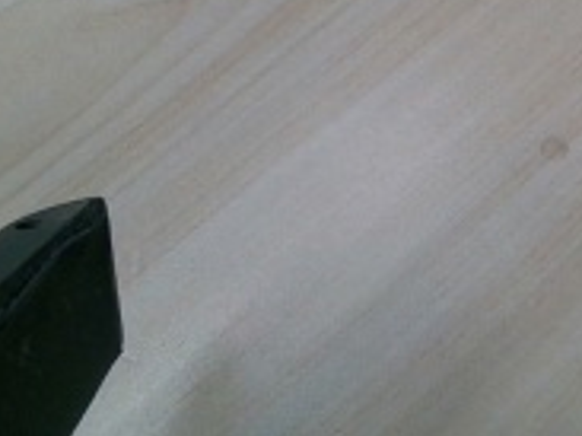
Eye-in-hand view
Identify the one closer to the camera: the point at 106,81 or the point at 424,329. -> The point at 424,329 is nearer the lens.
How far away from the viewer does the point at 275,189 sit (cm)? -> It's about 14.9 centimeters away.
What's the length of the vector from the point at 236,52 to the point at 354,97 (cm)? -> About 3.0 centimeters apart.
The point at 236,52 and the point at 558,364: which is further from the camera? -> The point at 236,52 is farther.
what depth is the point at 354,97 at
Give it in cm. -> Its depth is about 15.6 centimeters.
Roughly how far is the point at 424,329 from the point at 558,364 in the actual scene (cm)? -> It comes to 2.7 centimeters.
